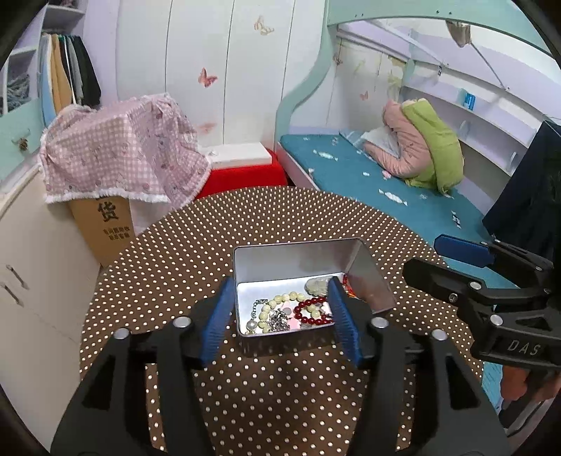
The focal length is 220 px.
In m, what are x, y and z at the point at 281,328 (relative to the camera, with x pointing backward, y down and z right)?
(-0.207, 0.106, 0.002)

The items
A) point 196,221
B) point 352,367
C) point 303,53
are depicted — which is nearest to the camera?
point 352,367

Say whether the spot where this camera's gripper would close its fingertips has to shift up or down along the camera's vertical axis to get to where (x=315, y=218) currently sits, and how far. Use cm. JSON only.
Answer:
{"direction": "up", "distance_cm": 4.8}

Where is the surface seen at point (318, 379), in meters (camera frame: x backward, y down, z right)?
(-0.171, 0.151, 0.038)

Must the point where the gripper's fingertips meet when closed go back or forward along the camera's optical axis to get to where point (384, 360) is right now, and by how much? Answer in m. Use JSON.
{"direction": "back", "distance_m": 0.077}

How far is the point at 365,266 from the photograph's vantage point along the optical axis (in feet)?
0.74

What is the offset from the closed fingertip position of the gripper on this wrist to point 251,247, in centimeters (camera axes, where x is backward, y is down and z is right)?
(-7.9, -1.4, -2.7)

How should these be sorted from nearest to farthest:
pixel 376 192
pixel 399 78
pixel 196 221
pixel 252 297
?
pixel 252 297 → pixel 196 221 → pixel 376 192 → pixel 399 78

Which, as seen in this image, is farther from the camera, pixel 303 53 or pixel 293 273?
pixel 303 53

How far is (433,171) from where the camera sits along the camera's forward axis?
1.02m

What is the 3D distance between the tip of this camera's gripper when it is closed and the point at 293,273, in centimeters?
12.5

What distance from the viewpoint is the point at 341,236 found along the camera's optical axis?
33.1cm

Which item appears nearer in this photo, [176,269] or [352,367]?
[352,367]

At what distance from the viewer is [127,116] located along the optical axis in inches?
20.75

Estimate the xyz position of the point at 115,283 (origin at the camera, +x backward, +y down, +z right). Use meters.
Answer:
(-0.222, 0.077, -0.222)

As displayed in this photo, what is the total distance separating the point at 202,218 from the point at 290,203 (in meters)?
0.16

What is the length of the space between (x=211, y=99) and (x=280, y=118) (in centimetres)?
50.6

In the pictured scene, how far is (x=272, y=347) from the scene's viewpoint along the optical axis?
0.17m

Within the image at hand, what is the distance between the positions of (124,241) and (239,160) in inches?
31.23

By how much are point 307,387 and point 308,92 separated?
5.294 ft

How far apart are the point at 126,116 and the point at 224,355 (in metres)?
0.77

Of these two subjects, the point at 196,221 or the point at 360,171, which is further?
the point at 360,171

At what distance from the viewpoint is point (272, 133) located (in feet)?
4.87

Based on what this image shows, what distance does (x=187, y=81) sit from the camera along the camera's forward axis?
3.406ft

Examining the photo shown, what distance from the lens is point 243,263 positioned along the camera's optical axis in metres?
0.22

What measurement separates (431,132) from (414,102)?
23.4 cm

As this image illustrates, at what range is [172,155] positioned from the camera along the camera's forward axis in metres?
1.01
